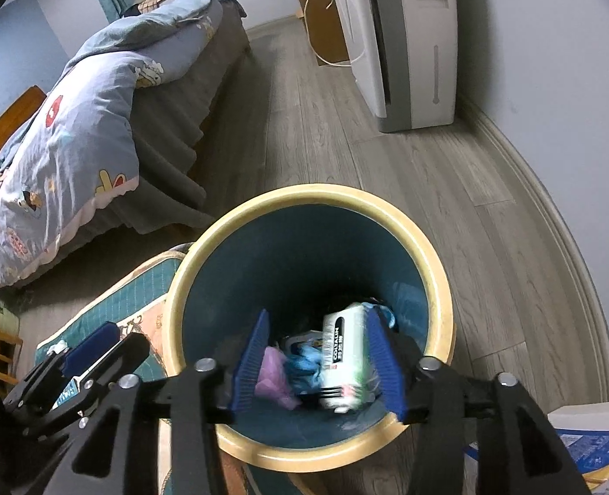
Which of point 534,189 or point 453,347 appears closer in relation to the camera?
point 453,347

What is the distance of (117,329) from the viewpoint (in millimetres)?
160

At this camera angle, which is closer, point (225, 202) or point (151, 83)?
point (151, 83)

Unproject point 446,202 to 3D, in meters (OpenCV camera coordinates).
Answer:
(0.307, -0.098, 0.514)

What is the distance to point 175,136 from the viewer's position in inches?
22.22

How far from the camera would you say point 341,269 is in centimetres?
34.3

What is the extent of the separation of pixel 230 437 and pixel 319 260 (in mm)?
229

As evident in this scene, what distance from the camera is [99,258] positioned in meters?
0.77

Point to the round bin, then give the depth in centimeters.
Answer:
(434, 270), 18.9 centimeters

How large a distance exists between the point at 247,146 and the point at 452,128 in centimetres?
63.3

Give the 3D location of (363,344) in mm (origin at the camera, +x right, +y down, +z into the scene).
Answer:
(74, 123, 318)

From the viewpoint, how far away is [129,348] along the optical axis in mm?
121

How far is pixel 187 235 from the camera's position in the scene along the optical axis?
64.6 centimetres

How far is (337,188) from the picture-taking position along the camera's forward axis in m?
0.26

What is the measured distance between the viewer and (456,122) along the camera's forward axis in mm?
633

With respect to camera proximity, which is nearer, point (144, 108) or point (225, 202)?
point (144, 108)

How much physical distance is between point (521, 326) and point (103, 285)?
1110 mm

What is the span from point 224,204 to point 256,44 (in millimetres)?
1805
